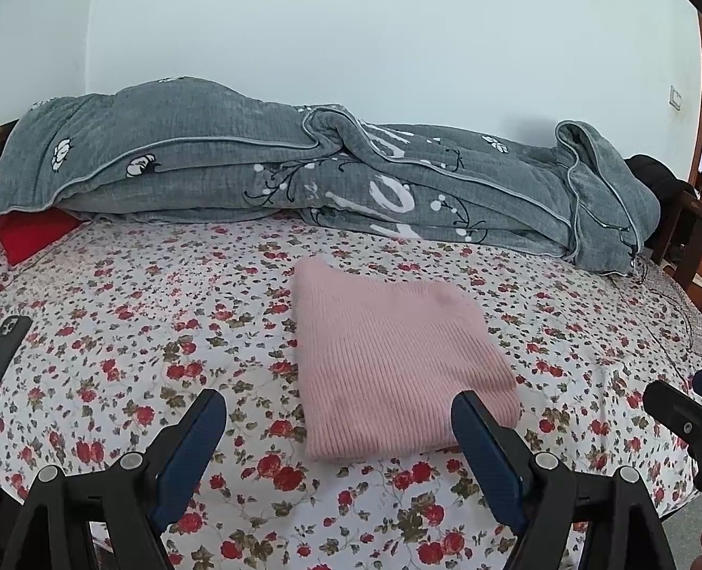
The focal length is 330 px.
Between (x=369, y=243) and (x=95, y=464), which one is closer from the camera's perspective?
(x=95, y=464)

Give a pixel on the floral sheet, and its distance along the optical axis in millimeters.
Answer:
(132, 342), 322 millimeters

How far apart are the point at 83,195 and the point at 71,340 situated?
0.410 m

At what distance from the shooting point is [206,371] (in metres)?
0.306

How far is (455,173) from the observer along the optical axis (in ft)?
2.064

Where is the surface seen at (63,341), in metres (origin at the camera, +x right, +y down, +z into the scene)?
(-0.376, 0.067, 0.301)

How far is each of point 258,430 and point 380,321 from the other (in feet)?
0.527

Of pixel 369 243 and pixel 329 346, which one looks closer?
pixel 329 346

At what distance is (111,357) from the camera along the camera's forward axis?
0.975 feet

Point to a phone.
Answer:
(1, 355)

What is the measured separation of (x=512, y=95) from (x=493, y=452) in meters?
1.060

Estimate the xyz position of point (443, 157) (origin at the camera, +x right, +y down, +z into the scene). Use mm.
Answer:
(207, -287, 673)

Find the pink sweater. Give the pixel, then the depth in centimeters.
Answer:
(396, 357), 28.2 centimeters

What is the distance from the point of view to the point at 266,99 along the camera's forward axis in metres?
0.808

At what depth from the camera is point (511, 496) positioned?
2.52 inches

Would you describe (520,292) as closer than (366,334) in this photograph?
No

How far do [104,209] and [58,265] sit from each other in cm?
17.9

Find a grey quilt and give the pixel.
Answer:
(291,176)

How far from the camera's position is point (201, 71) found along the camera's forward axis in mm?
744

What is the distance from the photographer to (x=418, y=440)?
0.231 m

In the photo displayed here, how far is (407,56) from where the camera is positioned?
0.751m
